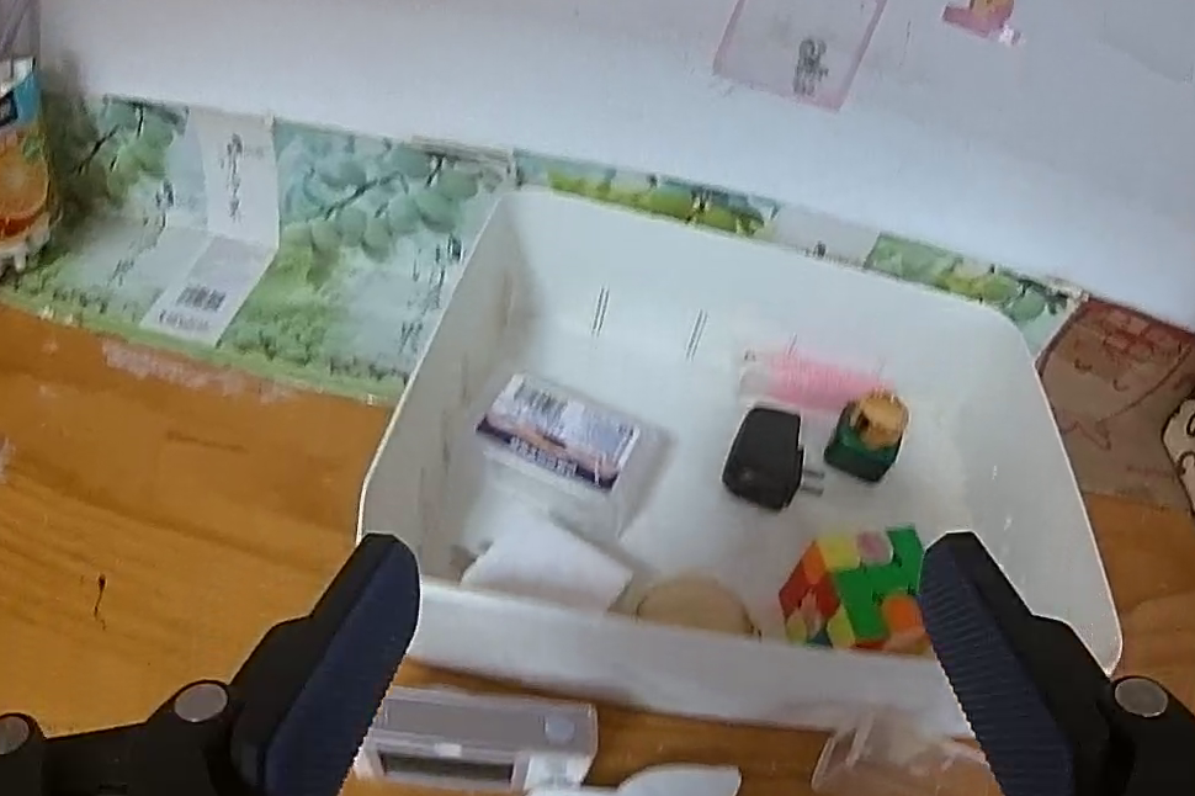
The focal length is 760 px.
[request] Suppose you skip the colour cube at column 851, row 587 except when it is farther from the camera than the pink comb. Do you skip the colour cube at column 851, row 587?
[reply] Yes.
[request] Which side of the photo, bottom or top, should a crop start from so that the colour cube at column 851, row 587 disappears before the pink comb?
[reply] Bottom.
[request] Which wording, closer to or farther from, turns 'the pink comb is ___ the lens than the colour cube at column 851, row 587' into a correct statement?
[reply] Farther from.
[request] To put the colour cube at column 851, row 587 at the image centre by turning the camera, should the camera turn right or left?
[reply] Right.
[request] Say the pink comb is blown leftward. Does it drift toward the middle or the edge of the image?
[reply] The middle.
[request] With columns numbered from the left edge, is the column shift that would bring the white bin at column 1055, row 457 to the centre positive or negative?
[reply] Negative.
